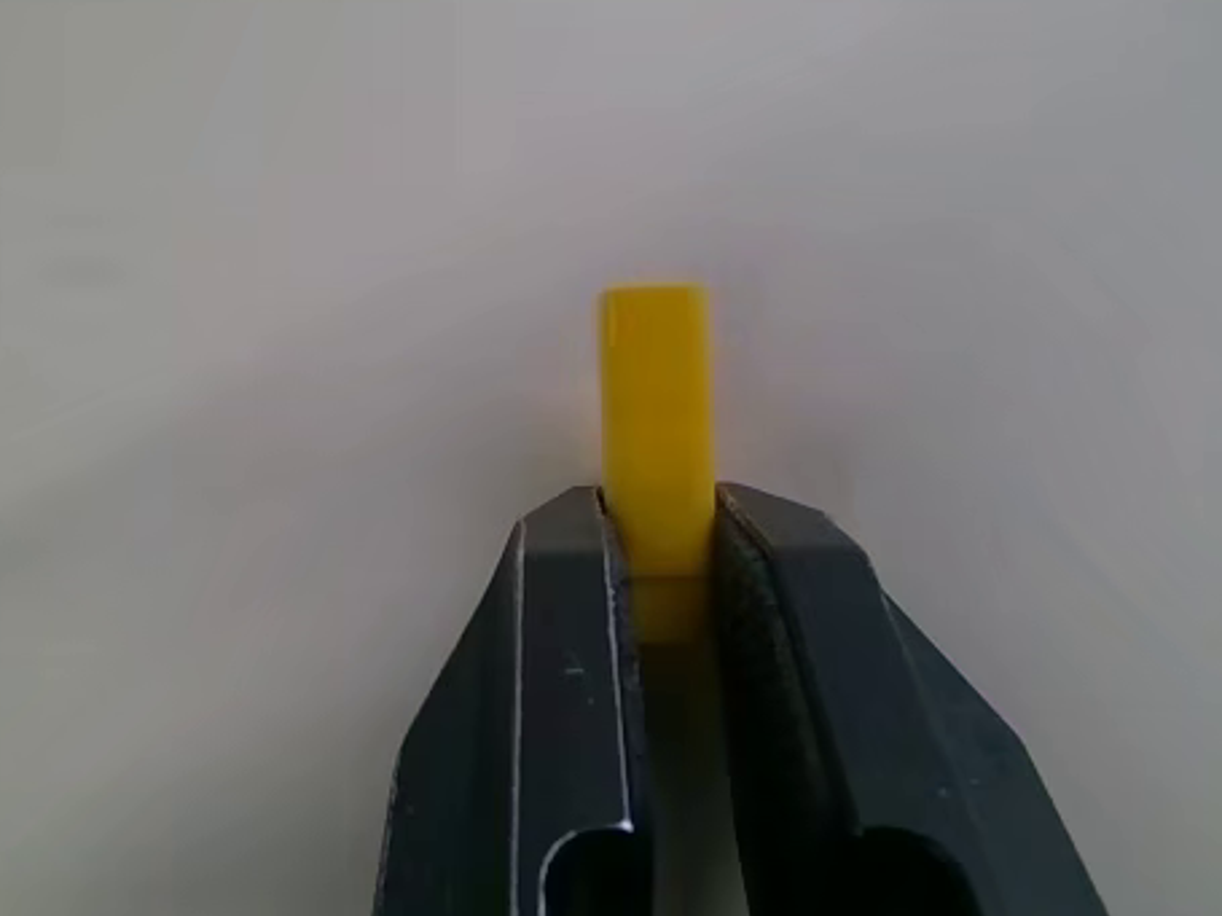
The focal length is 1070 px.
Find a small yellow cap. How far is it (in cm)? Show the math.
Position in the image: (653, 420)
Edge pixels: (653, 288), (662, 640)
Size in pixels = √((662 - 653)² + (640 - 288)²) = 352 px
Actual size ≈ 3.0 cm
Distance from the camera = focal length · actual size / size in pixels = 1070 · 3.0 / 352 = 9.1 cm
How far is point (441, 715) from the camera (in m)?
0.068
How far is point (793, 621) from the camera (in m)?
0.069
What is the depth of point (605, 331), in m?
0.093
